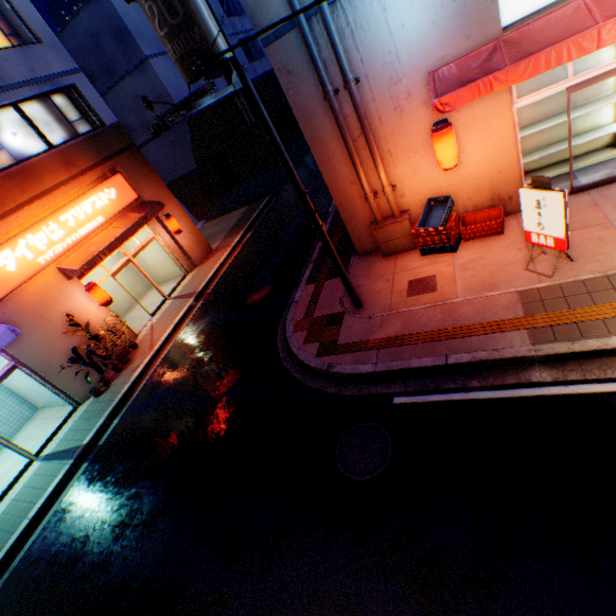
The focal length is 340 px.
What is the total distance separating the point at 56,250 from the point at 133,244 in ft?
16.7

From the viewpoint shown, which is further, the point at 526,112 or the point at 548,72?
the point at 526,112

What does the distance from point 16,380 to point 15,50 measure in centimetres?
1124

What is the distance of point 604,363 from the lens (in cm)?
506

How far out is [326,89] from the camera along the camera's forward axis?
737 centimetres

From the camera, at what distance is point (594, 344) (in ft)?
16.9

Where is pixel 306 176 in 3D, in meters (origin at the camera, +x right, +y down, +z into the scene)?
(-0.04, -8.29, 21.48)

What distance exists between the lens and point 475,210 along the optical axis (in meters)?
8.65

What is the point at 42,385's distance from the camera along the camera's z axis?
11004 mm

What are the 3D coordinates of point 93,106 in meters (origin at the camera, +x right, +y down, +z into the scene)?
(-8.61, -8.11, 13.89)

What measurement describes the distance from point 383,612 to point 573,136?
36.1 feet

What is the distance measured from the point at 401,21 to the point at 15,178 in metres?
12.1

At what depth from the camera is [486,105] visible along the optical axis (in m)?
7.15

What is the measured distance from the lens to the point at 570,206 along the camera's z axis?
25.3ft

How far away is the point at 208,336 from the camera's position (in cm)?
1166

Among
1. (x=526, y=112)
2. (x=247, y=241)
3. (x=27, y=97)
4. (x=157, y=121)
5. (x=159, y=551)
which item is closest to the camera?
(x=157, y=121)

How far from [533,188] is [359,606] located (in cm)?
702

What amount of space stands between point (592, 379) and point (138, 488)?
358 inches

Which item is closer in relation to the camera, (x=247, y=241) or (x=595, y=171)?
(x=595, y=171)

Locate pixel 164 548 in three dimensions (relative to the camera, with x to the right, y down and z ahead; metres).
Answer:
(-2.63, 4.44, 6.26)

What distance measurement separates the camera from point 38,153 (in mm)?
12367

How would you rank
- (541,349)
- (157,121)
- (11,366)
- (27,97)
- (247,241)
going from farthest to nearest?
(247,241)
(27,97)
(11,366)
(541,349)
(157,121)

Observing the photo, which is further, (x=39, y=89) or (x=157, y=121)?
(x=39, y=89)
